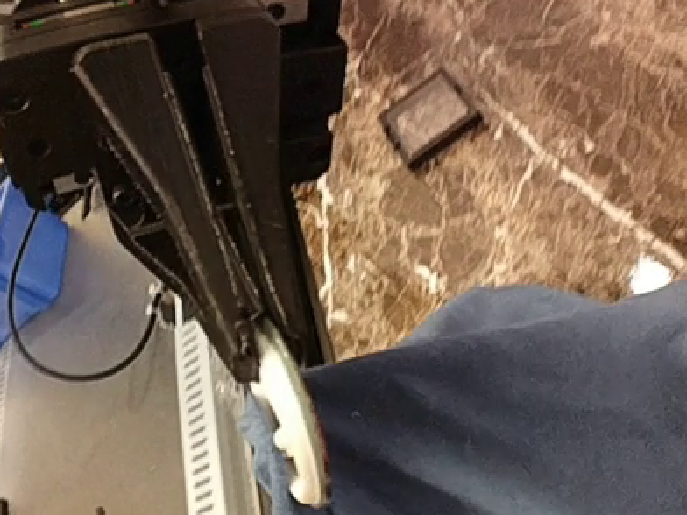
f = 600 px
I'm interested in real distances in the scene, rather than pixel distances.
**Question:** Can you measure the spot at (686, 56) to the spot at (212, 37)? Answer in a sentence.
**Answer:** The real-world distance between the spot at (686, 56) and the spot at (212, 37) is approximately 35 centimetres.

**Question:** Which of the spot at (41, 337) or the spot at (226, 146) is the shorter distance from the camera? Answer in a sentence.
**Answer:** Comparing the spot at (41, 337) with the spot at (226, 146), the nearer to the camera is the spot at (226, 146).

**Question:** Please determine whether the spot at (212, 37) is closer to the camera than the spot at (686, 56). Write 1 for yes and 0 for no.
**Answer:** 1

**Question:** Depth estimate for the spot at (346, 169), please. Answer in a sentence.
**Answer:** The estimated depth of the spot at (346, 169) from the camera is 49 centimetres.

**Question:** Estimate how far from the lens the spot at (139, 144) is. Answer in a sentence.
**Answer:** The distance from the camera to the spot at (139, 144) is 12 centimetres.

